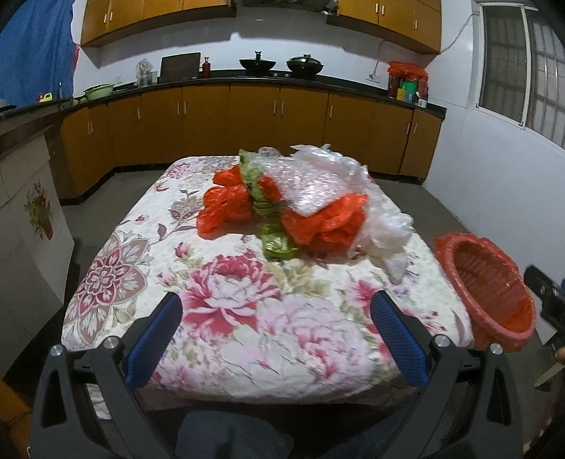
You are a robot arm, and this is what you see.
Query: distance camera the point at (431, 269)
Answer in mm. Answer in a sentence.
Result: In this image, the depth of the point at (431, 269) is roughly 303 millimetres.
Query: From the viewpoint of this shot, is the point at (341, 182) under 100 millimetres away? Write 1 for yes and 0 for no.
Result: 0
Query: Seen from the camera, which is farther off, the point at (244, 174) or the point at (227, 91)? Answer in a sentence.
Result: Of the pair the point at (244, 174) and the point at (227, 91), the one farther out is the point at (227, 91).
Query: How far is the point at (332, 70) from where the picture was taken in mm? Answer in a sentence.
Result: The point at (332, 70) has a depth from the camera of 1826 millimetres.
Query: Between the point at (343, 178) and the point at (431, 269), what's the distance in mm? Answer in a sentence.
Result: In the real scene, the point at (343, 178) and the point at (431, 269) are separated by 205 millimetres, point to point.
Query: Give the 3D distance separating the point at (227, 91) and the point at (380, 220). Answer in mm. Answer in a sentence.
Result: The distance of the point at (227, 91) from the point at (380, 220) is about 1645 millimetres.
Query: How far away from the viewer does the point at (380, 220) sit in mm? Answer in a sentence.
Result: From the viewpoint of this photo, the point at (380, 220) is 298 millimetres away.
